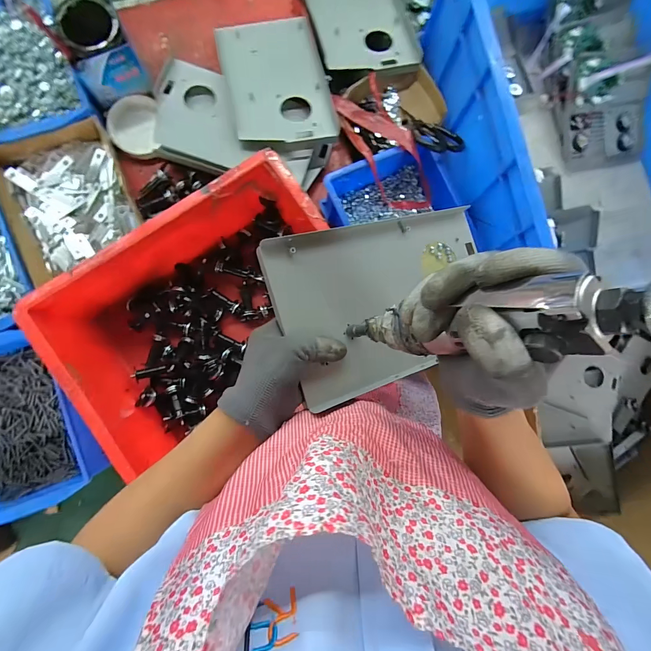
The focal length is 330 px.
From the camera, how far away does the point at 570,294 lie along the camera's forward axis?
0.139 m

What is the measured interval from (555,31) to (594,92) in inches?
4.90

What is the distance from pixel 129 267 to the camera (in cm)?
47.6

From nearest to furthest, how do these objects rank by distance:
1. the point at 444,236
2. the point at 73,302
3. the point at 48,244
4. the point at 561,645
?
the point at 561,645 → the point at 444,236 → the point at 73,302 → the point at 48,244

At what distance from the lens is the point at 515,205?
0.471 meters

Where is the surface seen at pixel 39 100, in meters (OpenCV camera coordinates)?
(-0.460, -0.361, 0.540)

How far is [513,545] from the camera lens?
17.1cm

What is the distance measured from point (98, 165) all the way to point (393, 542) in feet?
2.284

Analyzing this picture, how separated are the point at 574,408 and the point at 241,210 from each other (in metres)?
0.864

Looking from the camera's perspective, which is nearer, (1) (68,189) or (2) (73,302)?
(2) (73,302)

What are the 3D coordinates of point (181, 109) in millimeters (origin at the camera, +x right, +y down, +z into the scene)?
(-245, -366, 572)

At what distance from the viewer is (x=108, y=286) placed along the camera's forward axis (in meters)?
0.475

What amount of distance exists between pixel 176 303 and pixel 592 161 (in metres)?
0.803

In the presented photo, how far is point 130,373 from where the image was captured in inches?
20.53

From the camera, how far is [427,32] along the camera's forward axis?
0.583 m

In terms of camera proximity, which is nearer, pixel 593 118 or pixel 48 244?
pixel 48 244

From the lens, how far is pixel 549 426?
0.815m

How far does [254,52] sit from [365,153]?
0.287 metres

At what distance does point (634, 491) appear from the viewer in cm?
104.7

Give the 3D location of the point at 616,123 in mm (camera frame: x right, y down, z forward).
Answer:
(533, -370, 613)

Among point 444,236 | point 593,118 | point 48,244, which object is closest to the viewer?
point 444,236

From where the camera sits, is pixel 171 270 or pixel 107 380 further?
pixel 171 270

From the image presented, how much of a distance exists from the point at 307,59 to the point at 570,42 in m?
0.450
